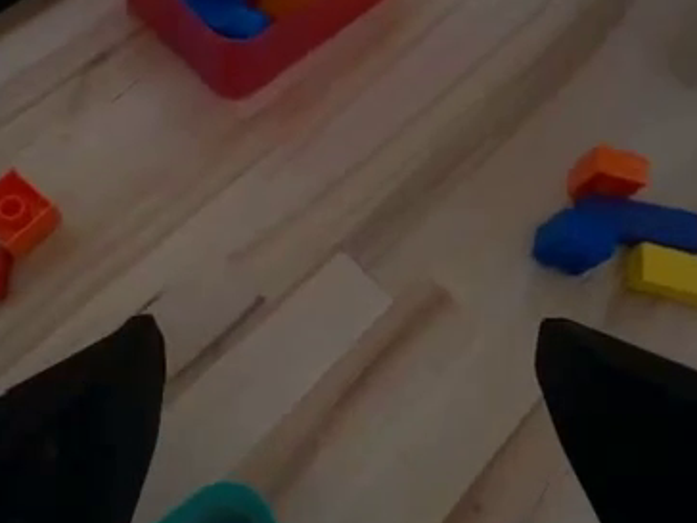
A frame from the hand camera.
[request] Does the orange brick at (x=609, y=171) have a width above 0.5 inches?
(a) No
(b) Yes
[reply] (b)
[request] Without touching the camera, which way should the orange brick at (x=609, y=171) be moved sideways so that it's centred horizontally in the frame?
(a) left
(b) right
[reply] (a)
